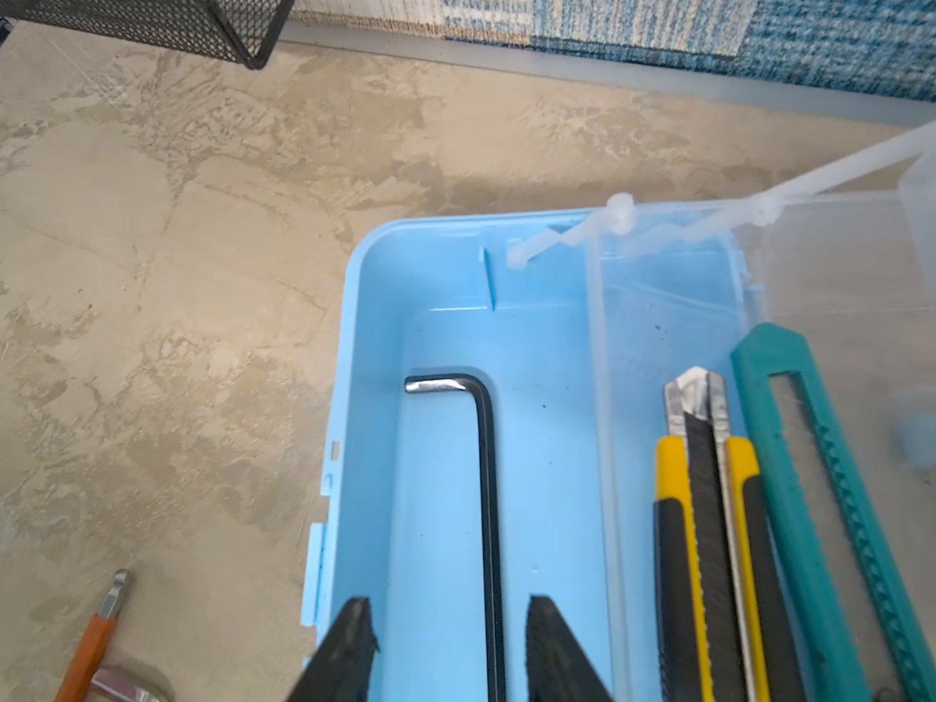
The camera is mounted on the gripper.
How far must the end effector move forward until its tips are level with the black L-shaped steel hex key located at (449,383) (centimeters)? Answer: 16.1
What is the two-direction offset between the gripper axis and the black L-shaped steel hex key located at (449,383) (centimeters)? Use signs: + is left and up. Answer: (-0.3, -3.9)
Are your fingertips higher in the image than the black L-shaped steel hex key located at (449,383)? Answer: no
